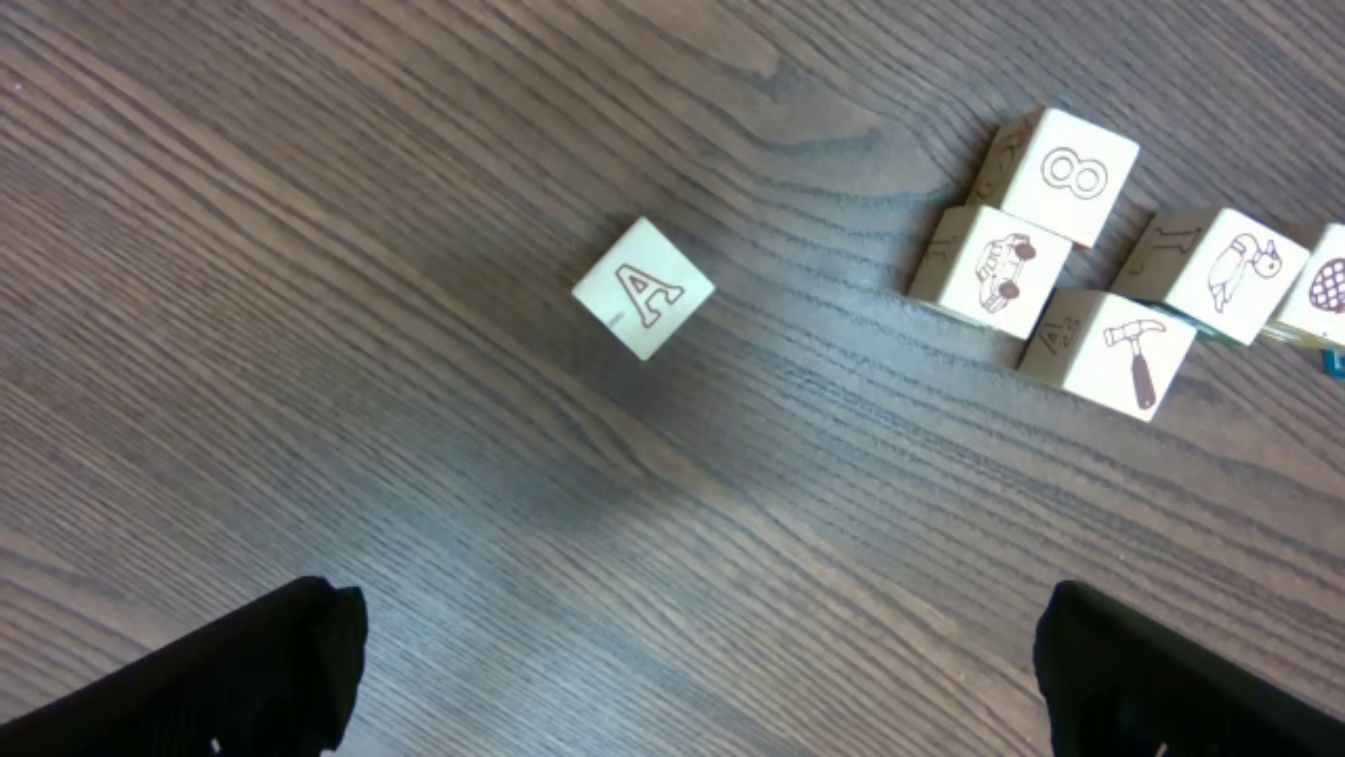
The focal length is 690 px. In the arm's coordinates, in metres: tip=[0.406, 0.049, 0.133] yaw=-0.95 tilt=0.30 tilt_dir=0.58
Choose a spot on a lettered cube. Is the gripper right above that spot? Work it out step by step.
Lettered cube: pixel (1211, 266)
Going straight down, the gripper lands at: (667, 415)
Gap right in the picture ≈ 0.155 m
Gap up in the picture ≈ 0.052 m
Picture right, in the arm's axes = (cos(yaw), sin(yaw)) = (cos(-0.95), sin(-0.95)) = (0.582, -0.813)
Picture up, in the arm's axes = (-sin(yaw), cos(yaw)) = (0.813, 0.582)
Move = gap right · picture right + gap up · picture up = 0.155 · (0.582, -0.813) + 0.052 · (0.813, 0.582) = (0.132, -0.096) m
Goal = tip + move = (0.406, 0.049) + (0.132, -0.096) = (0.538, -0.047) m
Distance to move = √(0.132² + (-0.096)²) = 0.163 m
Lined up (within 0.02 m)? 0.163 ≥ 0.02, so no
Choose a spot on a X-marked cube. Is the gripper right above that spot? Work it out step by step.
X-marked cube: pixel (988, 274)
Going straight down, the gripper lands at: (667, 415)
Gap right in the picture ≈ 0.092 m
Gap up in the picture ≈ 0.049 m
Picture right, in the arm's axes = (cos(yaw), sin(yaw)) = (cos(-0.95), sin(-0.95)) = (0.582, -0.813)
Picture up, in the arm's axes = (-sin(yaw), cos(yaw)) = (0.813, 0.582)
Move = gap right · picture right + gap up · picture up = 0.092 · (0.582, -0.813) + 0.049 · (0.813, 0.582) = (0.093, -0.046) m
Goal = tip + move = (0.406, 0.049) + (0.093, -0.046) = (0.499, 0.003) m
Distance to move = √(0.093² + (-0.046)²) = 0.104 m
Lined up (within 0.02 m)? 0.104 ≥ 0.02, so no
